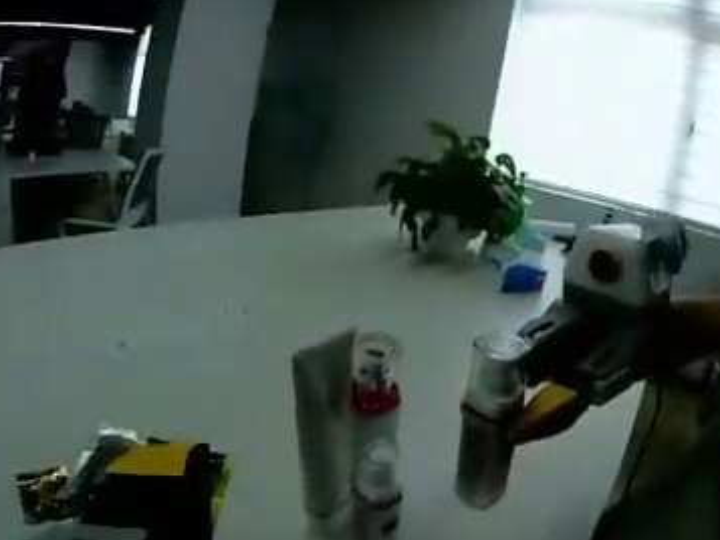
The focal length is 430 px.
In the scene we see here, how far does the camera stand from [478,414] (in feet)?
0.72

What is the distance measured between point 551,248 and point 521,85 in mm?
1449

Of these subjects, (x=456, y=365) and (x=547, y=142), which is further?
(x=547, y=142)

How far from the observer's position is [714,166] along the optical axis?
64.87 inches

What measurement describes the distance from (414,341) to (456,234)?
1.579ft

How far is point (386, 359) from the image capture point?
1.011 feet

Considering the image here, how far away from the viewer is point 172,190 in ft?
9.29

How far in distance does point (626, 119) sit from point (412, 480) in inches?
93.61

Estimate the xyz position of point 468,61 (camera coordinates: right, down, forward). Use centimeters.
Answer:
(66.1, -137.9, 250.7)

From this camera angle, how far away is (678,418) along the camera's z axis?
1.56 metres

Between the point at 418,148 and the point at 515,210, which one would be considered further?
the point at 418,148

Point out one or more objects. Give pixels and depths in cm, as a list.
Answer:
- red-collared bottle [378, 379]: 30.9 cm
- white tube [323, 424]: 27.4 cm
- potted plant [456, 194]: 103.8 cm
- white table [117, 331]: 57.7 cm
- small bottle [378, 496]: 26.1 cm

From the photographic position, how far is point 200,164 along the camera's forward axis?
9.630 feet

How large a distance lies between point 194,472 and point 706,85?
2.62m

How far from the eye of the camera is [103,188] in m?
2.15

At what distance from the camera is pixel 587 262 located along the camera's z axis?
0.27 meters

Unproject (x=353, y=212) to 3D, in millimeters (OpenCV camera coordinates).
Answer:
(-25, -211, 1576)

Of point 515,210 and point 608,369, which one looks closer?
point 608,369
